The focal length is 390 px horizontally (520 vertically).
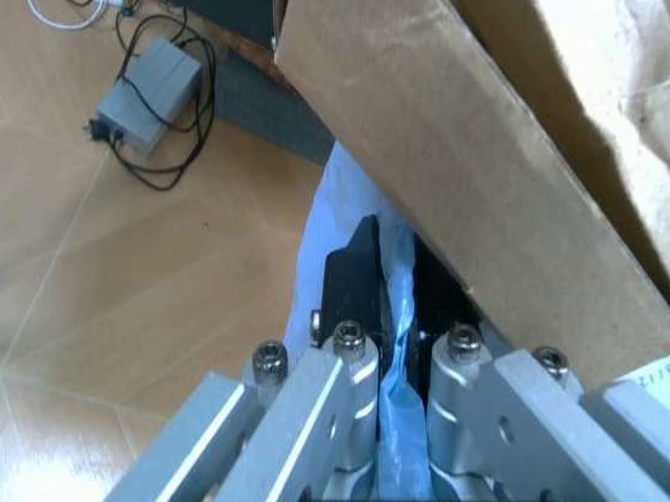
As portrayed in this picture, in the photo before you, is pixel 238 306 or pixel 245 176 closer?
pixel 238 306

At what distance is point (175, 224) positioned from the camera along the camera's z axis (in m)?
0.934

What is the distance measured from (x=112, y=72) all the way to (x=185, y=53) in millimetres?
182

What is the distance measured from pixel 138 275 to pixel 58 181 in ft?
0.786

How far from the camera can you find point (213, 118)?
3.502ft

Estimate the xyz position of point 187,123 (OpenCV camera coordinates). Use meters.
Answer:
(-0.383, -0.250, 1.036)

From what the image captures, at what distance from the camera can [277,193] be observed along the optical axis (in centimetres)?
103.9

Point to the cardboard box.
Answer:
(476,153)

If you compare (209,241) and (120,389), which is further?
(209,241)

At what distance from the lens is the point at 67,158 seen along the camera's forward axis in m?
0.907

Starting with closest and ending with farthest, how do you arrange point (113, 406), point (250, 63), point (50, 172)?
1. point (113, 406)
2. point (50, 172)
3. point (250, 63)

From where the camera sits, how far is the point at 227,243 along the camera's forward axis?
95.5 centimetres

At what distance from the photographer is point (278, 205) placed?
102.8cm

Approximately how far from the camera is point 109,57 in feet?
3.393

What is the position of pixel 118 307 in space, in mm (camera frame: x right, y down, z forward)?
(-447, 87, 833)

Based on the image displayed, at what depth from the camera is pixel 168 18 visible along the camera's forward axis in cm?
113.4

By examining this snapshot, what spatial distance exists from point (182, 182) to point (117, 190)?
0.141m

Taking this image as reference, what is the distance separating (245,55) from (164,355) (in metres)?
0.576
